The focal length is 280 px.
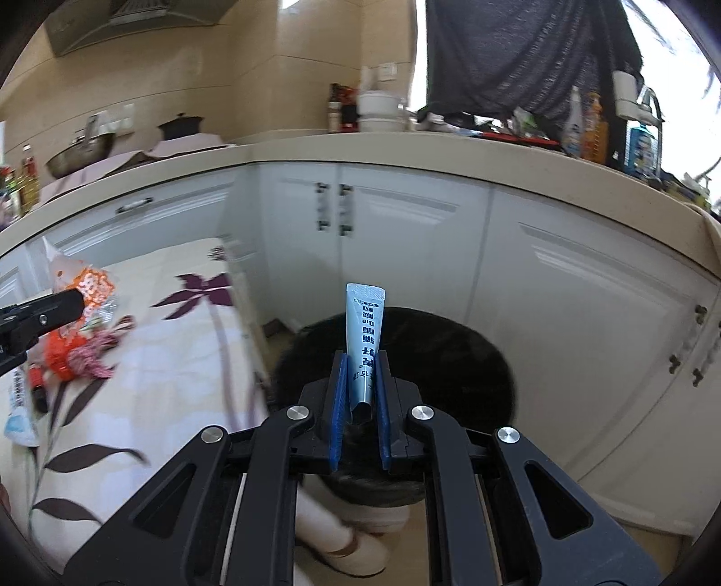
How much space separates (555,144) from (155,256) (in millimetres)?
847

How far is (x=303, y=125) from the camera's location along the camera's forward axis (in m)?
0.918

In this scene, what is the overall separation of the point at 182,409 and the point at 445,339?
332 mm

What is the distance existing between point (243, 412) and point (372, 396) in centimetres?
10.8

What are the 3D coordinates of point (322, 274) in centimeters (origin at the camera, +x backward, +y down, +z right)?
(-76.4, -4.6, -10.7)

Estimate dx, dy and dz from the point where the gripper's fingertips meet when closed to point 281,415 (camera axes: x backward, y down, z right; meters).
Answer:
(0.055, 0.001, -0.025)

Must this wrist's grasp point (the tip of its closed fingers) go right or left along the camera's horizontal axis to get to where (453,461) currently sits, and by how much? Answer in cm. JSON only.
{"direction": "right", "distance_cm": 2.1}

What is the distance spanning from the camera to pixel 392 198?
1.680 ft

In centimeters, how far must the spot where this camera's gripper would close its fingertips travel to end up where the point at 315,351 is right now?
23.8

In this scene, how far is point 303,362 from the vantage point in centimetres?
33.8

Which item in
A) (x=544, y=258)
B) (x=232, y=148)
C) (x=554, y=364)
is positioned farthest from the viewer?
(x=232, y=148)

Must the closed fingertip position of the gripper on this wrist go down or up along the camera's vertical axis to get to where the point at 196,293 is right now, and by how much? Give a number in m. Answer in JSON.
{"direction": "up", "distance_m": 0.033}

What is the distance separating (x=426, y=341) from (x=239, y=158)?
2.495 feet

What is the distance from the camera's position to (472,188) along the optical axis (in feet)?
1.299

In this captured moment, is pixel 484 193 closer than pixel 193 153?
Yes

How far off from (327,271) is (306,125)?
24.88 inches

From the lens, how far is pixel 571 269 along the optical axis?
0.326 meters

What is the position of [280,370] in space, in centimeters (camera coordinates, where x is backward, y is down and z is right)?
(-29.7, 9.0, -9.2)

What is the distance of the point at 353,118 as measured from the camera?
931 mm

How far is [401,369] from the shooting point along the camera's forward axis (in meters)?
0.415

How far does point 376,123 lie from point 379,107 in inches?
2.67

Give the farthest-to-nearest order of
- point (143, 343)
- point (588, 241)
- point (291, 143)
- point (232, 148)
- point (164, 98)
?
point (164, 98)
point (232, 148)
point (291, 143)
point (588, 241)
point (143, 343)

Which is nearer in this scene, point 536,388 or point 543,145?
point 536,388

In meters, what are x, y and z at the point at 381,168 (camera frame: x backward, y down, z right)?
(-0.497, -0.235, 0.038)

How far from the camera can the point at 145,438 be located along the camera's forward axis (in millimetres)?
129

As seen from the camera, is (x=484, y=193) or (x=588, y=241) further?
(x=484, y=193)

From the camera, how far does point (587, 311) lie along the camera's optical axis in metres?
0.321
